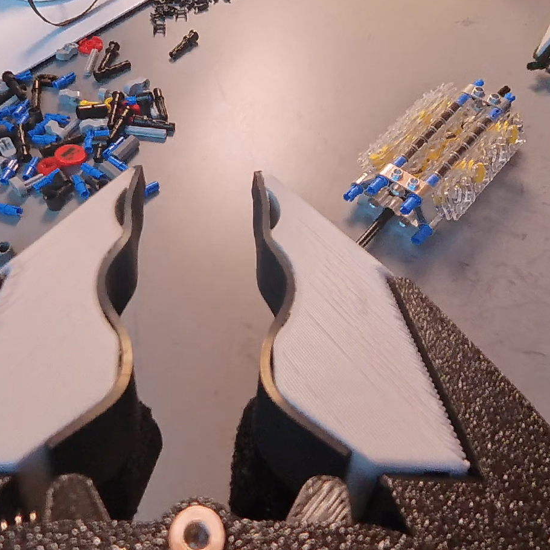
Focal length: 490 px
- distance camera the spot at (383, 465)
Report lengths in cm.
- Approximately 6.9 centimetres
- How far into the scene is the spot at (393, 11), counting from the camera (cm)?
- Approximately 32.6 centimetres
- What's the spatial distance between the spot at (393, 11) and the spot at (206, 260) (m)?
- Approximately 0.230 metres
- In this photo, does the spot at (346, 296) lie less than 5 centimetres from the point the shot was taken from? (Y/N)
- N
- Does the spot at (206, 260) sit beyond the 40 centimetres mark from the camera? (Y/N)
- N
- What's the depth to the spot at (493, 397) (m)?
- Approximately 0.080 metres
